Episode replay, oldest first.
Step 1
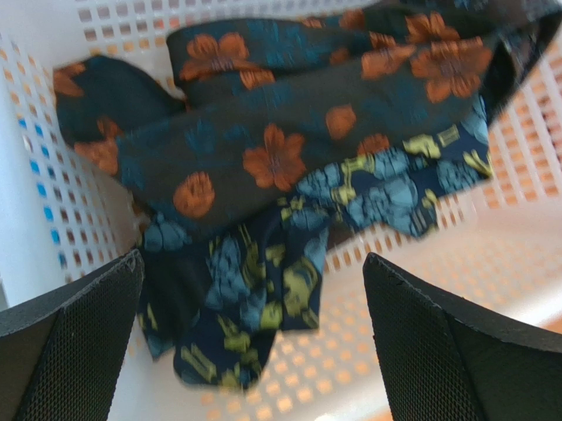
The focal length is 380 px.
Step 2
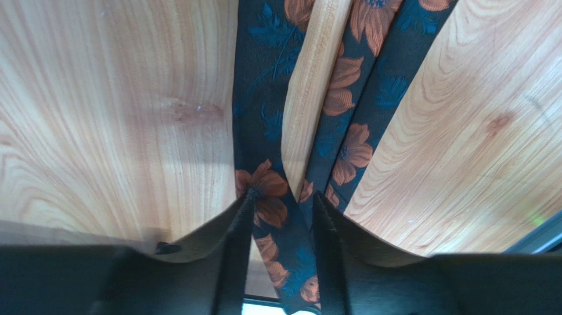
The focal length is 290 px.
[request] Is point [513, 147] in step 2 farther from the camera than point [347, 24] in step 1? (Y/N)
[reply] N
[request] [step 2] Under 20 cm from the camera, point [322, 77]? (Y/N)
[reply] Y
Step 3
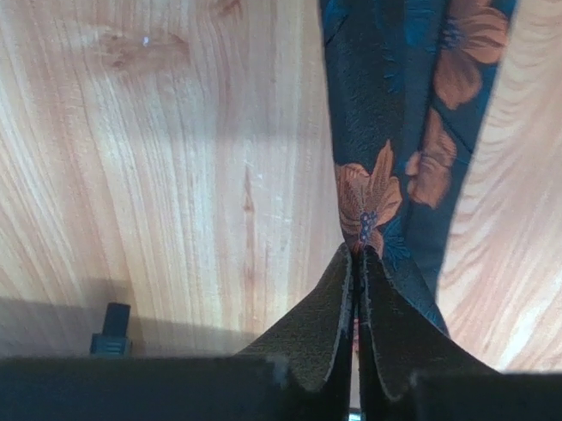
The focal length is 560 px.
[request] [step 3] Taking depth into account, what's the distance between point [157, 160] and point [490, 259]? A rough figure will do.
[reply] about 14 cm
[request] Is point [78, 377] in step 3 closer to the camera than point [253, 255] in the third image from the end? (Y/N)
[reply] Y
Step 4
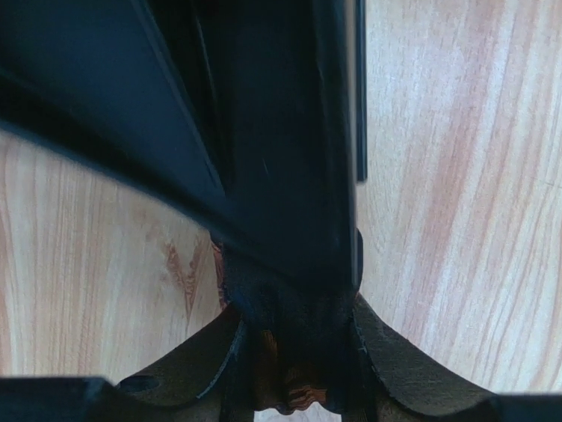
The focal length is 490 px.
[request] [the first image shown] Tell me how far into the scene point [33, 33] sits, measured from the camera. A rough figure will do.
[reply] about 18 cm
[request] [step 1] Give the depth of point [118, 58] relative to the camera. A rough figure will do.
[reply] about 23 cm
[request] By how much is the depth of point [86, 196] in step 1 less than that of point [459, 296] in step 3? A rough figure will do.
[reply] 5 cm
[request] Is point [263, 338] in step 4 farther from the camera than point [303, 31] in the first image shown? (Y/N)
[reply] N
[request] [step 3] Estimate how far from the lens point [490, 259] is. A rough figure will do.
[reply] about 23 cm
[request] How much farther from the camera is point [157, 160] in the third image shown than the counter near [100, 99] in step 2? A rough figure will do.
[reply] 6 cm
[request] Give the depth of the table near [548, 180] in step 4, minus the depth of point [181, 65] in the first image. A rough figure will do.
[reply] -9 cm
